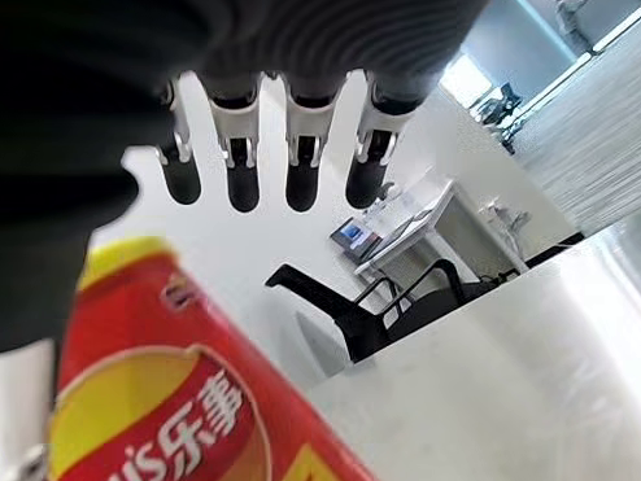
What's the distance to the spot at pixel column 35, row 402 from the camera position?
2.1 in
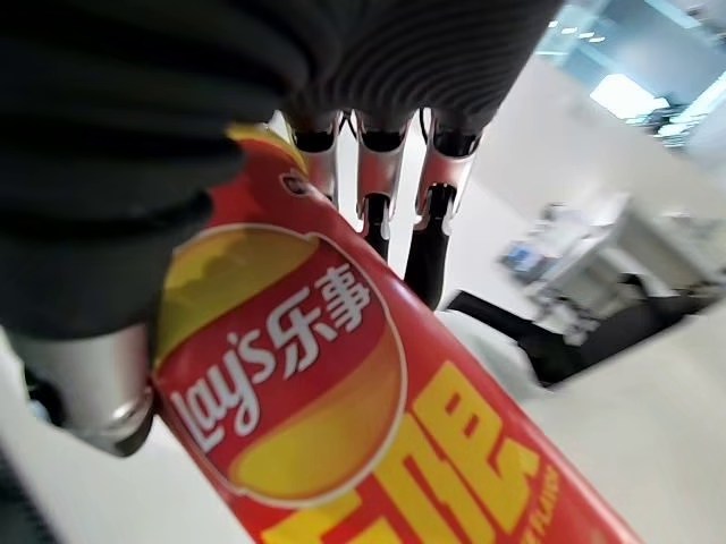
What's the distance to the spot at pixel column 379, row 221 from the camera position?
6.3 in
